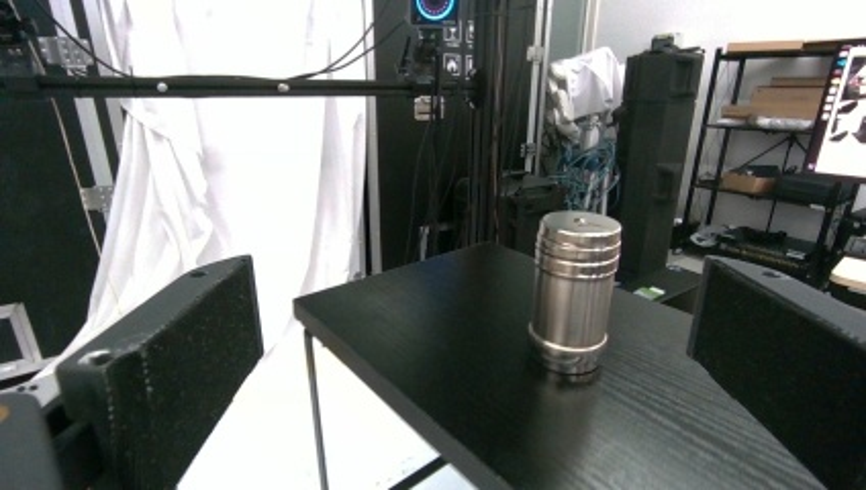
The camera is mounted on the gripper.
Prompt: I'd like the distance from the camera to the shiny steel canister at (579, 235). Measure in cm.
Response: 21.0 centimetres

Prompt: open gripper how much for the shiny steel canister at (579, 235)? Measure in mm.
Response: 36 millimetres

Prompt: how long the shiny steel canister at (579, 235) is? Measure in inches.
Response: 3.3 inches

